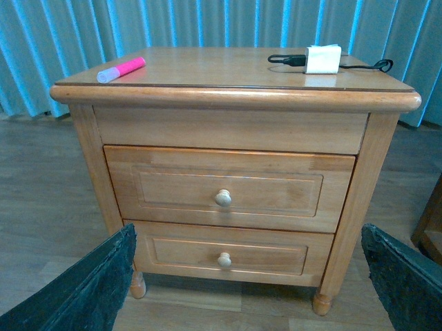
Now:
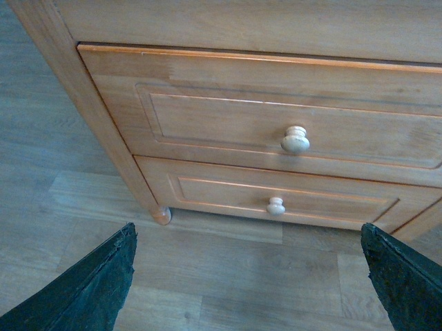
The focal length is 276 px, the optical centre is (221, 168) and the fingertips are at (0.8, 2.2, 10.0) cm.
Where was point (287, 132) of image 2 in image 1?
[218, 193]
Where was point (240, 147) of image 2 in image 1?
[193, 207]
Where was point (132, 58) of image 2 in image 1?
[132, 152]
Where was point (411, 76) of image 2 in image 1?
[272, 157]
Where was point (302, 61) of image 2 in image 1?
[217, 151]
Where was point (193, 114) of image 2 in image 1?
[163, 185]
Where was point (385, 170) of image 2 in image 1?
[286, 220]
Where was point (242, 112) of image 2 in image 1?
[192, 182]
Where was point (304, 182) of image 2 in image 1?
[239, 235]
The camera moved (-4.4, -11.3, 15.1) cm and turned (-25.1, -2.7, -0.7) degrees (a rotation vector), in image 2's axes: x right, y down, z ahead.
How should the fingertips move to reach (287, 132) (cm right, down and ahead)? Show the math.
In image 1: (218, 193)
Lens distortion: small
Corrected for the turn = (218, 193) rotated by (25.1, 2.7, 0.7) degrees = (232, 68)
Shift in y = 68 - 132 = -64 px
Pixels from centre = 68 - 168 = -100 px
Depth = (focal length * move down - pixels from centre * move ahead) / shift = (276 * (-11.3) - (-100) * 15.1) / (-64) = (-3118.8 - (-1510)) / (-64) = -1608.8 / (-64) = 25.1 cm
Right of the camera = (x - centre x) * depth / focal length = (287 - 221) * 25.1 / 276 = 6.0 cm
Down from the camera = (y - centre y) * depth / focal length = (132 - 168) * 25.1 / 276 = -3.3 cm
From the fingertips = (right, down, depth) - fingertips = (6.0, -3.3, 25.1) - (0.8, 2.2, 10.0) = (5.2, -5.5, 15.1) cm
Between the fingers? no
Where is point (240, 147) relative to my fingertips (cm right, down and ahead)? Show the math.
In image 1: (193, 207)
Lens distortion: small
Corrected for the turn = (193, 207) rotated by (25.1, 2.7, 0.7) degrees = (206, 83)
Shift in y = 83 - 147 = -64 px
Pixels from centre = 83 - 168 = -85 px
Depth = (focal length * move down - pixels from centre * move ahead) / shift = (276 * (-11.3) - (-85) * 15.1) / (-64) = (-3118.8 - (-1283.5)) / (-64) = -1835.3 / (-64) = 28.7 cm
Right of the camera = (x - centre x) * depth / focal length = (240 - 221) * 28.7 / 276 = 2.0 cm
Down from the camera = (y - centre y) * depth / focal length = (147 - 168) * 28.7 / 276 = -2.2 cm
From the fingertips = (right, down, depth) - fingertips = (2.0, -2.2, 28.7) - (0.8, 2.2, 10.0) = (1.2, -4.4, 18.7) cm
Between the fingers? no
